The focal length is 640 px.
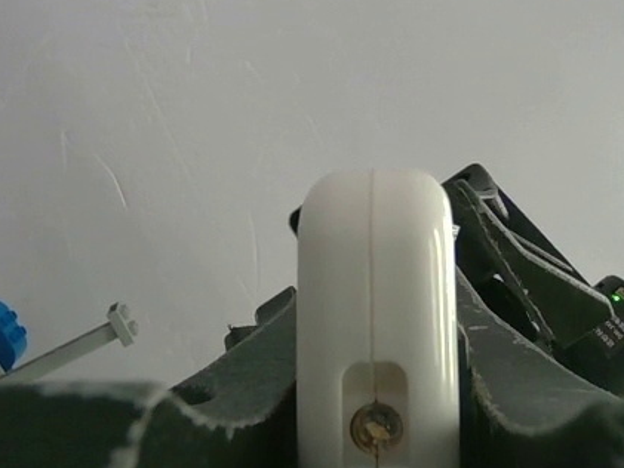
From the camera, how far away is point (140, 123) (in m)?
0.688

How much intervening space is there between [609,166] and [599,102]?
3.06 inches

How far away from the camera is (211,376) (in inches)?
3.50

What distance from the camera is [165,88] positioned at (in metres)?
0.689

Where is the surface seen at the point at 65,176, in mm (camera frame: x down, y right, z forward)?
(-60, -247, 683)

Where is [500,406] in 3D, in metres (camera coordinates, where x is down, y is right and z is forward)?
(0.020, 0.022, 0.073)

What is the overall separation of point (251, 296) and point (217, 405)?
62.6cm

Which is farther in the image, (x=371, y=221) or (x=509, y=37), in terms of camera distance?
(x=509, y=37)

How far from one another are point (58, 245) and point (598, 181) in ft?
1.962

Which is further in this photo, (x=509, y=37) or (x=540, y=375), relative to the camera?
(x=509, y=37)

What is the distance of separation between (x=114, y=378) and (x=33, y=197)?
200 millimetres

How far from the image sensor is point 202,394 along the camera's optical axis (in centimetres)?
8.2

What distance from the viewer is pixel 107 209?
68.7cm

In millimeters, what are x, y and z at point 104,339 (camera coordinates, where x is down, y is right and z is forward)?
(87, -170, 566)

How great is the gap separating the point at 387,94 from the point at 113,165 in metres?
0.300

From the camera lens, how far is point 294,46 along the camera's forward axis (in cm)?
69.7

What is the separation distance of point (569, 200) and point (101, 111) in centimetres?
52.7

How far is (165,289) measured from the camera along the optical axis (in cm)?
69.3

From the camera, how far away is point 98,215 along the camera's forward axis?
0.686 metres

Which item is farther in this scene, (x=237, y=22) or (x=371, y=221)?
(x=237, y=22)

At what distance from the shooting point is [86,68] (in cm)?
68.3
